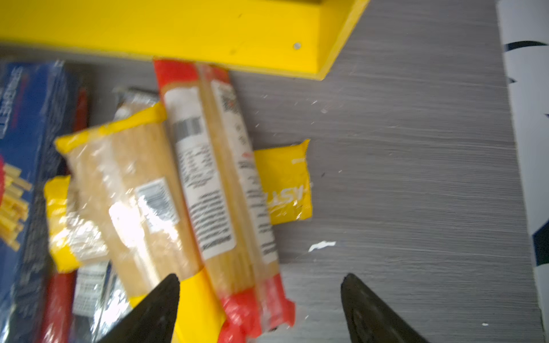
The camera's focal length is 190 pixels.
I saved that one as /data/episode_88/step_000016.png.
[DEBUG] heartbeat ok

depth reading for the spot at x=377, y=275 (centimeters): 24
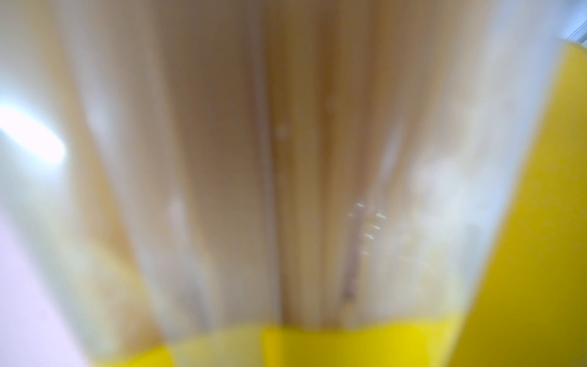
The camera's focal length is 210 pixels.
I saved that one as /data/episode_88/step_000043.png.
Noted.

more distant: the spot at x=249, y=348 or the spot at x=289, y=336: spot at x=249, y=348
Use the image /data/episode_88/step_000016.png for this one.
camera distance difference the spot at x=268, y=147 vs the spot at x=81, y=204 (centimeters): 8
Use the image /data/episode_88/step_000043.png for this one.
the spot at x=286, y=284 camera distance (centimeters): 10
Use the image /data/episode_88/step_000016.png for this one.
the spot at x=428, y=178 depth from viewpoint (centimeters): 26
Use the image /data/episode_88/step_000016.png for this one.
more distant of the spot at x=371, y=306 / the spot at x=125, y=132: spot at x=125, y=132
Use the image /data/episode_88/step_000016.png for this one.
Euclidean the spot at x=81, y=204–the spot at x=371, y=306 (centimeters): 24
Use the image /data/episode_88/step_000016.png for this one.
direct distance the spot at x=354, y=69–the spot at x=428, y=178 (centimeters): 18
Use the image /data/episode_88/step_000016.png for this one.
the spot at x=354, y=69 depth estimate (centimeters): 28
